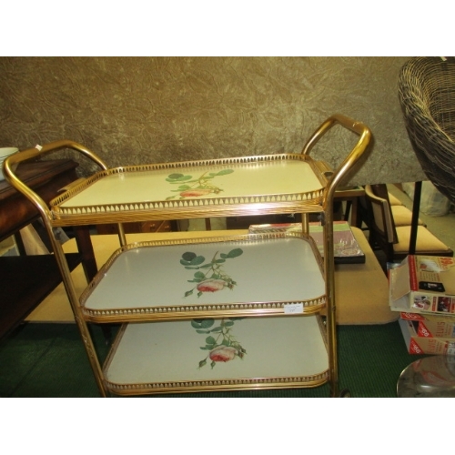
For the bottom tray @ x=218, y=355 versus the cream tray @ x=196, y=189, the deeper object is the bottom tray.
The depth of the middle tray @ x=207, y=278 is 109.5 cm.
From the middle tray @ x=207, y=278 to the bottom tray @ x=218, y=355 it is 22.2 cm.
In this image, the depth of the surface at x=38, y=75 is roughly 124.2 cm.
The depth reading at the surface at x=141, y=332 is 127.3 cm.
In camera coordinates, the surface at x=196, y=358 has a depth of 116.2 cm.
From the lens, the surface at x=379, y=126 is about 125.8 cm away.
